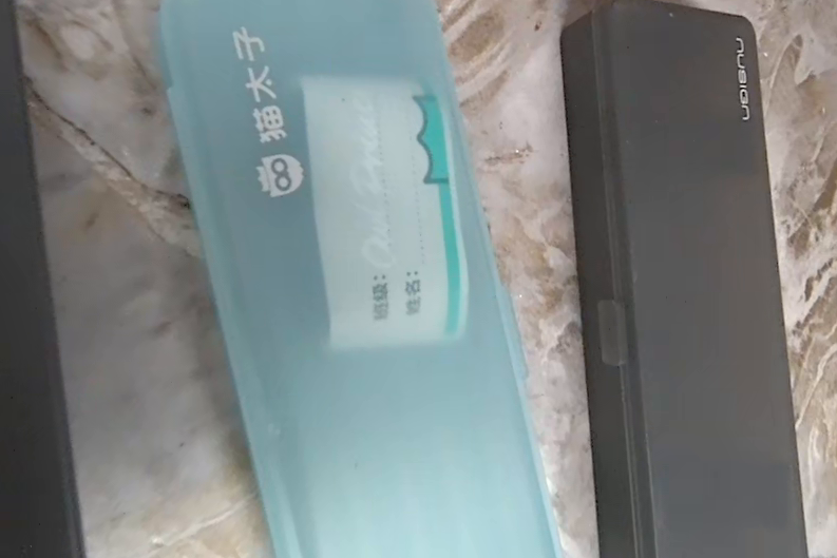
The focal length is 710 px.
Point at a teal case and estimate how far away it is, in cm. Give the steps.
Pixel: (315, 110)
Endpoints: (240, 406), (518, 340)
Apparent span = sqrt((518 - 240)^2 + (406 - 340)^2) = 286 px
True span ≈ 7.5 cm
Depth = focal length * true span / apparent span = 710 * 7.5 / 286 = 18.6 cm
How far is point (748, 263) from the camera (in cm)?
23.3
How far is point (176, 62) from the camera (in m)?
0.160
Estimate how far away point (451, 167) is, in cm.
19.0
